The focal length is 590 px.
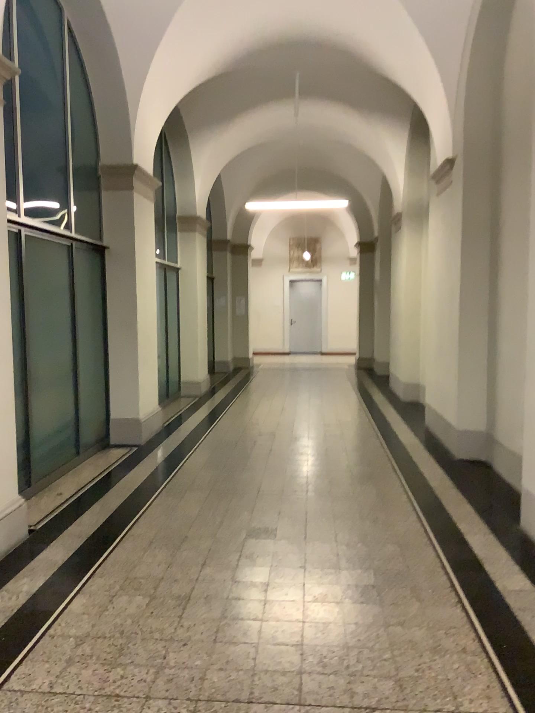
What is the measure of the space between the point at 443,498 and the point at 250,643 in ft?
7.52

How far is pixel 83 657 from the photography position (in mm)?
2576

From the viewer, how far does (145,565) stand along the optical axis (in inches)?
136

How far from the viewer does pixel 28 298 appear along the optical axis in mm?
4684

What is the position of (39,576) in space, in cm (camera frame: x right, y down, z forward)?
(-127, 128, 332)

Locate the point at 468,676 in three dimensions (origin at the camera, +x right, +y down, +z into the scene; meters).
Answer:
(0.83, 1.35, 2.43)

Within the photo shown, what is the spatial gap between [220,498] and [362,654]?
2.21 meters

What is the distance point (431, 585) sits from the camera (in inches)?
126

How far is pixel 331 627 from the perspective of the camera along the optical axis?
2.80m

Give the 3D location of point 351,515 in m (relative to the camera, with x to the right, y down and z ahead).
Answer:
(0.61, 1.19, 4.25)

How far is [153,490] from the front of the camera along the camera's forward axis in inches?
192

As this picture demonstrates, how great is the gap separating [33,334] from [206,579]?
2.55 metres

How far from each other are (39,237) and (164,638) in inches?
135

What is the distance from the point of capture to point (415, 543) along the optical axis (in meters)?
3.73

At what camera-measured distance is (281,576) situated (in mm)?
3309

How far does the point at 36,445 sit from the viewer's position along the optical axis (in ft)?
15.6

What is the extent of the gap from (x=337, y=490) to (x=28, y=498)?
2.34 meters
